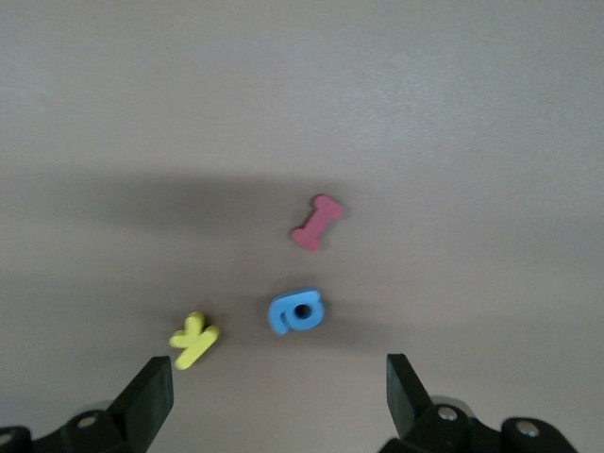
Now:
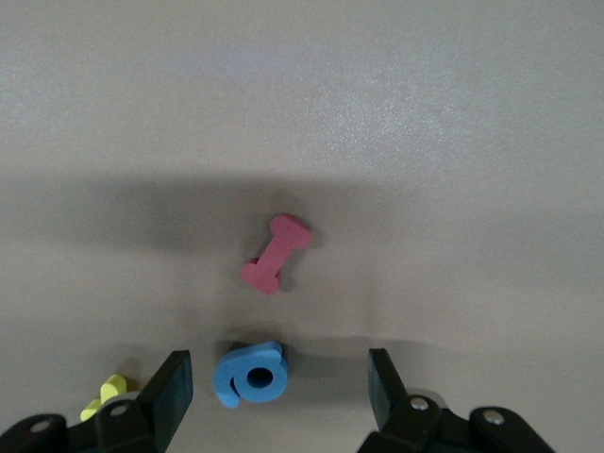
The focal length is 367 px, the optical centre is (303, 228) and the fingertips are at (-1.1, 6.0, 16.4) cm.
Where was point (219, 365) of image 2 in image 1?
[272, 303]
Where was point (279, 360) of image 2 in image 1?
[318, 299]
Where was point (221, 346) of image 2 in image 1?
[273, 290]
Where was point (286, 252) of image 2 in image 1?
[325, 221]
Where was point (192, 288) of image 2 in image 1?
[253, 248]
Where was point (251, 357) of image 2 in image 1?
[297, 297]
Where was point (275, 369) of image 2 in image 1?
[314, 306]
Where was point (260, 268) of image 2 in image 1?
[305, 233]
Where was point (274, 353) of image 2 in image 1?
[314, 294]
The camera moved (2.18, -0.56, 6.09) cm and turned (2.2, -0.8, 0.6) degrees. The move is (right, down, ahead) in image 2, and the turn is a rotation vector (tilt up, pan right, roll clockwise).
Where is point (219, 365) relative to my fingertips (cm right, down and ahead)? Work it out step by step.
Match in image 1: (272, 303)
Lens distortion: small
Corrected for the turn = (272, 303) rotated by (-2.2, 0.8, -0.6) degrees = (278, 318)
Disparity in x = 278 - 219 = 59 px
Pixels from centre = 278 - 303 = -25 px
Depth = (focal length * move right - pixels from centre * move ahead) / disparity = (367 * 2.18 - (-25) * 6.09) / 59 = (800.06 - (-152.25)) / 59 = 952.31 / 59 = 16.1 cm
Right of the camera = (x - centre x) * depth / focal length = (219 - 303) * 16.1 / 367 = -3.7 cm
Down from the camera = (y - centre y) * depth / focal length = (365 - 228) * 16.1 / 367 = 6.0 cm
Offset = (right, down, depth) - fingertips = (-3.7, 6.0, 16.1) - (-1.1, 6.0, 16.4) = (-2.6, 0.0, -0.3) cm
Would the fingertips close on that exact spot? maybe
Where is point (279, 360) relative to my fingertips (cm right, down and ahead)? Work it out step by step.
Match in image 1: (318, 299)
Lens distortion: small
Corrected for the turn = (318, 299) rotated by (-2.2, 0.8, -0.6) degrees = (324, 314)
Disparity in y = 314 - 360 = -46 px
Pixels from centre = 314 - 228 = 86 px
Depth = (focal length * move down - pixels from centre * move ahead) / disparity = (367 * (-0.56) - 86 * 6.09) / (-46) = (-205.52 - 523.74) / (-46) = -729.26 / (-46) = 15.9 cm
Right of the camera = (x - centre x) * depth / focal length = (279 - 303) * 15.9 / 367 = -1.0 cm
Down from the camera = (y - centre y) * depth / focal length = (360 - 228) * 15.9 / 367 = 5.7 cm
Offset = (right, down, depth) - fingertips = (-1.0, 5.7, 15.9) - (-1.1, 6.0, 16.4) = (0.1, -0.3, -0.5) cm
Would the fingertips close on that exact spot? yes
